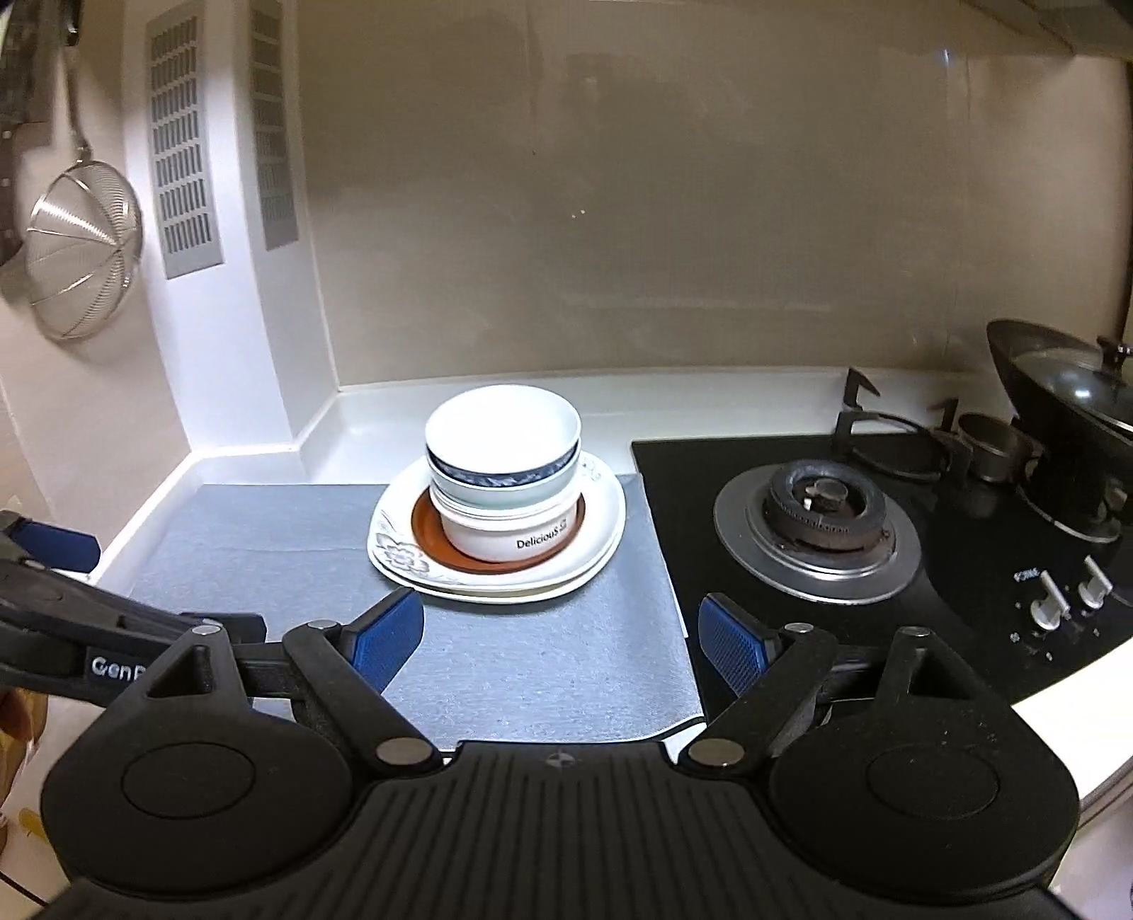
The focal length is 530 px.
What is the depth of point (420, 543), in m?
0.416
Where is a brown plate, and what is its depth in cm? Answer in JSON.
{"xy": [430, 535], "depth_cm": 43.3}
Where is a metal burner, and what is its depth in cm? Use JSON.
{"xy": [871, 573], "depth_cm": 38.4}
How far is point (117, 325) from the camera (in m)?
0.367
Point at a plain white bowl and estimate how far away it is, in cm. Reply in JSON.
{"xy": [505, 429], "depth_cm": 39.9}
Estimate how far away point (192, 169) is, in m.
0.351
